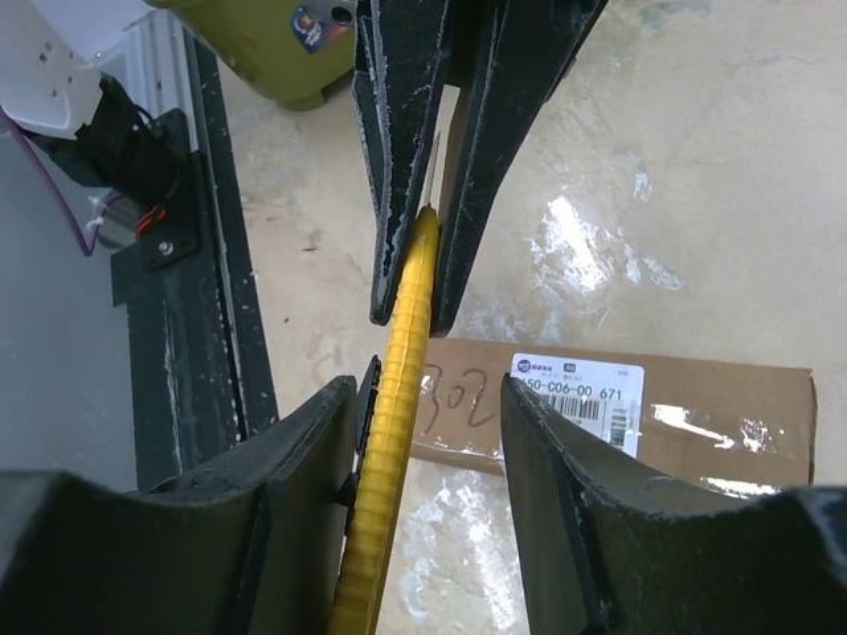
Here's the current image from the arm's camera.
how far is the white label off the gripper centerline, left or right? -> Right by 9.2 cm.
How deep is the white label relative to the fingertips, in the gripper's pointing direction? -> 8.0 cm.
